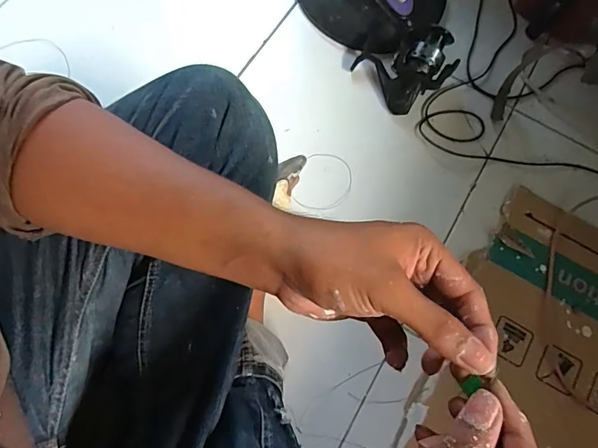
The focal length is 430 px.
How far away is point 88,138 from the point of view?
1.009 ft

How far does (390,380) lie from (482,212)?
275 millimetres

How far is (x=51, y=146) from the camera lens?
30.0 centimetres

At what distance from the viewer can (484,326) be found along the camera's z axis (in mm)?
250

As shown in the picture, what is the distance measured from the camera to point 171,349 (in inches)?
15.34

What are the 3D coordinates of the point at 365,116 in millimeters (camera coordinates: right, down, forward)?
(105, -170, 674)

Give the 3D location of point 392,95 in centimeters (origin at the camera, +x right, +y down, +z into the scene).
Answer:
(14.5, -19.9, 66.2)

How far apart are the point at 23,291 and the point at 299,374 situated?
1.086 ft

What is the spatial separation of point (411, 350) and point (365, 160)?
11.21 inches

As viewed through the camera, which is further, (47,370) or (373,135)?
(373,135)

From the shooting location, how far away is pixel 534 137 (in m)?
0.675

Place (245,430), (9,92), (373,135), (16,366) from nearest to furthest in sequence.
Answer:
1. (9,92)
2. (16,366)
3. (245,430)
4. (373,135)

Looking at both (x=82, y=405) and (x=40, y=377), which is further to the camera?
(x=82, y=405)

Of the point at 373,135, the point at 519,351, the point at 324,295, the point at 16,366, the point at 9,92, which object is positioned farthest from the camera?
the point at 373,135

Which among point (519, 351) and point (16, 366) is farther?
point (519, 351)

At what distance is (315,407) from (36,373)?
0.318 m

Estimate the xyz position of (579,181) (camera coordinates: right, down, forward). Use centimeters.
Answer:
(42.2, -6.4, 64.6)

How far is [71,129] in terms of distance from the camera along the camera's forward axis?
308 mm

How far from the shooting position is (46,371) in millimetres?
361

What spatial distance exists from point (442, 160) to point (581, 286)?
0.260 metres

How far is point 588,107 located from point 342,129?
387 mm

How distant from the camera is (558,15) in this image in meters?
0.688

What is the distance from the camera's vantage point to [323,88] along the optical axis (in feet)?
2.227
